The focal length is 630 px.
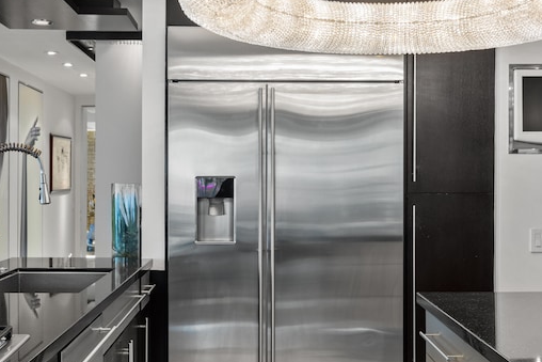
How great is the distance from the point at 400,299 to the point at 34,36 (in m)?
3.26

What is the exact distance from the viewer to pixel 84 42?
4234 mm

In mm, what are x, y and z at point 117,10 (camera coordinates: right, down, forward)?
(-812, -905, 3372)

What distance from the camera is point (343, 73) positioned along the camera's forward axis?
3314 mm

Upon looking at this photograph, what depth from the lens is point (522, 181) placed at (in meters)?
3.36

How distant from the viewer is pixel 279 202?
129 inches

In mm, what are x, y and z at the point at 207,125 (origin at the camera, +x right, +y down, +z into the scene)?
(-327, -285, 3261)

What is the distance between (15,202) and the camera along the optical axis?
586 cm

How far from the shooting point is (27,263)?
9.85 ft

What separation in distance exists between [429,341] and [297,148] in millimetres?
1369

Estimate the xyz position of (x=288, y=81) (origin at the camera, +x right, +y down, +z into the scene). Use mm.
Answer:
(91, -515, 3301)

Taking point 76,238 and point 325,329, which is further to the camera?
point 76,238

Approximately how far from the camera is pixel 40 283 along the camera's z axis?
282 cm

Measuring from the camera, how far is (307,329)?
3.28 m

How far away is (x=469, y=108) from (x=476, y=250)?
29.6 inches

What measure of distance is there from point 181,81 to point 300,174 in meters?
0.78

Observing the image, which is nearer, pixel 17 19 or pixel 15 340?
pixel 15 340

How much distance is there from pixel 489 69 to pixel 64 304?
2484mm

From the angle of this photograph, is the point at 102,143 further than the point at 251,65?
Yes

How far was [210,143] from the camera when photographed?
128 inches

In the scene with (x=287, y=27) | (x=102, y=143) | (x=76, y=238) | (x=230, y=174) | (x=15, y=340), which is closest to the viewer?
(x=15, y=340)

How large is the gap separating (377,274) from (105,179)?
1869 millimetres

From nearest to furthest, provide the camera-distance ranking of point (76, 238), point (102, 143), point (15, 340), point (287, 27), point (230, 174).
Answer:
1. point (15, 340)
2. point (287, 27)
3. point (230, 174)
4. point (102, 143)
5. point (76, 238)
